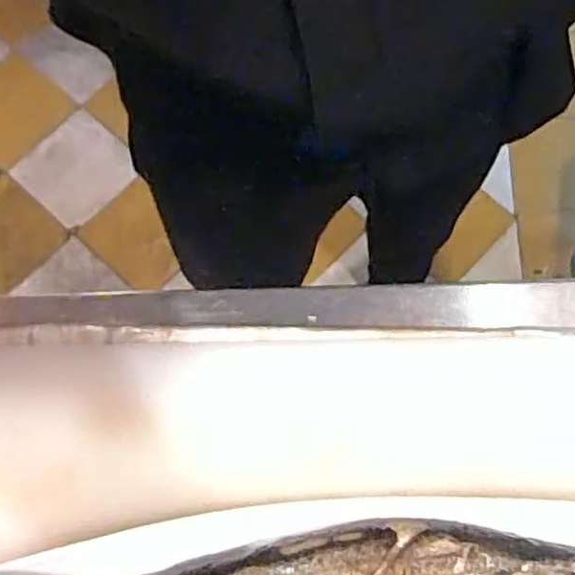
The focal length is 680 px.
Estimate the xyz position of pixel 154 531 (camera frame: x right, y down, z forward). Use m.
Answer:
(-0.061, 0.113, 0.302)

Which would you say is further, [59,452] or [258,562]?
[59,452]

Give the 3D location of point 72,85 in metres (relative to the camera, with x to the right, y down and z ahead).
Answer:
(-0.390, -0.354, 1.384)

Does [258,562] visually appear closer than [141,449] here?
Yes

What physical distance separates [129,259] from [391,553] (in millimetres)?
1088

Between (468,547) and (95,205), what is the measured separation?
117.5 cm

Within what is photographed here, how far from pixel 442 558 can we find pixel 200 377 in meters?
0.15

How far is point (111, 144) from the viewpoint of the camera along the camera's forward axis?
1.38 meters

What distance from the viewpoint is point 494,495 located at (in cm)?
30.3

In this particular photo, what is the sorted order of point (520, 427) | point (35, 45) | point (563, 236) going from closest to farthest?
point (520, 427), point (563, 236), point (35, 45)

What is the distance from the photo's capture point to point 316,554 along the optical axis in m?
0.27

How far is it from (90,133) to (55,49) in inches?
5.97

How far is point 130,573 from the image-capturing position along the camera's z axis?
0.977ft

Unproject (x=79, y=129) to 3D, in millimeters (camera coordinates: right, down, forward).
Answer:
(-380, -276, 1381)

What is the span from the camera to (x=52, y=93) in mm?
1446

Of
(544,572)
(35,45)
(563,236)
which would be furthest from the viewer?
(35,45)

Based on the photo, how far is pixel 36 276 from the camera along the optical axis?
126.5 cm

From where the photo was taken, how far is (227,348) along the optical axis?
0.35m

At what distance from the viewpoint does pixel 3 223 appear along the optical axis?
52.25 inches

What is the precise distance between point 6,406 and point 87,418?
0.142 feet

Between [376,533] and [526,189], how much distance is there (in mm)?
1123

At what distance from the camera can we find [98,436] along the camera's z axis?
1.075 feet
